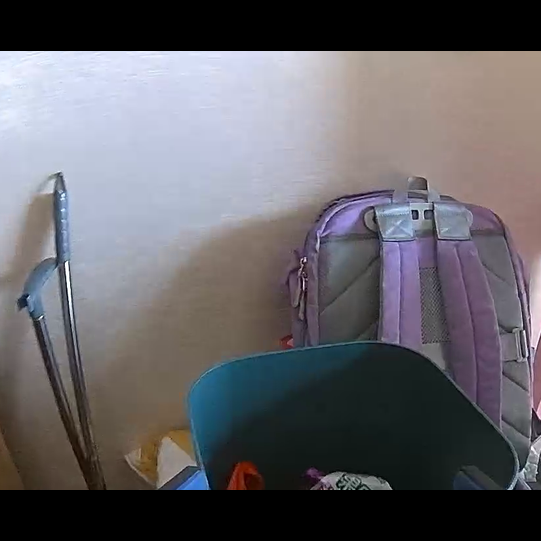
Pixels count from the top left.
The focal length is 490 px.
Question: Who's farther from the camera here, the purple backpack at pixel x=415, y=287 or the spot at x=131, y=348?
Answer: The spot at x=131, y=348.

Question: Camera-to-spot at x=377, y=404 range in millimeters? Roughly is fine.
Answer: 466 millimetres.

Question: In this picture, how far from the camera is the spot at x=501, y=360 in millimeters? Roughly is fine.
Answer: 556 millimetres.

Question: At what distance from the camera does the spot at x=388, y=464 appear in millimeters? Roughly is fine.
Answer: 469 millimetres.

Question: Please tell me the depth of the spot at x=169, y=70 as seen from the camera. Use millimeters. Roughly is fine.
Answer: 575 millimetres.

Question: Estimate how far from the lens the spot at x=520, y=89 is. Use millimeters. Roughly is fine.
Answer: 637 millimetres.

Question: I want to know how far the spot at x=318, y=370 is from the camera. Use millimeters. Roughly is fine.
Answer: 457 millimetres.

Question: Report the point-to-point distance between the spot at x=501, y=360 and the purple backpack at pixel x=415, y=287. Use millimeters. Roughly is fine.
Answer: 142 millimetres.

